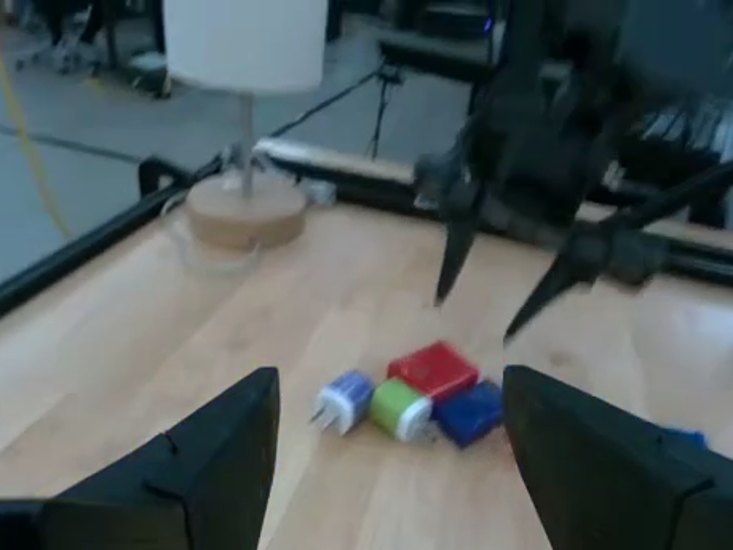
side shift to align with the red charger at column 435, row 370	Right by 60 mm.
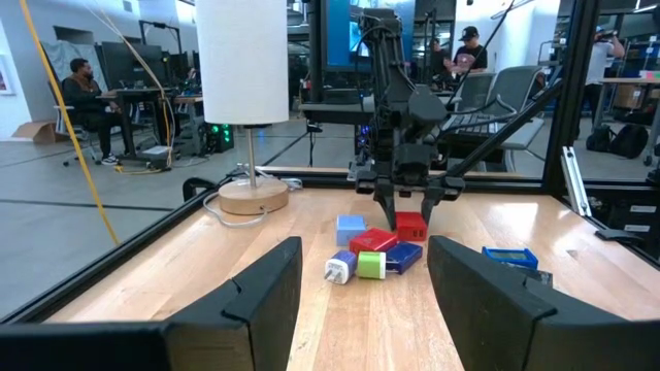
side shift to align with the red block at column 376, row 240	Right by 50 mm.
